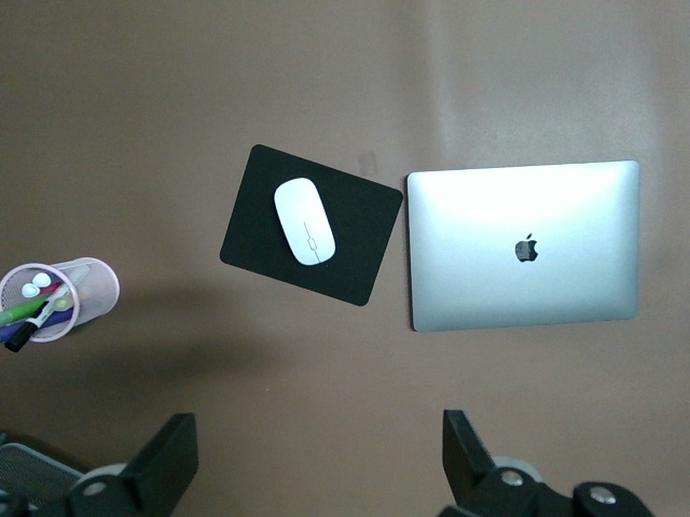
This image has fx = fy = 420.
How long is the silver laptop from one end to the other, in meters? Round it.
Approx. 0.30 m
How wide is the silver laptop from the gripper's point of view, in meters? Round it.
Approx. 0.21 m
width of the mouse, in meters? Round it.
Approx. 0.06 m
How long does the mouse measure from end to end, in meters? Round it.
Approx. 0.11 m
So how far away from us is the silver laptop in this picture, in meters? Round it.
Approx. 0.55 m
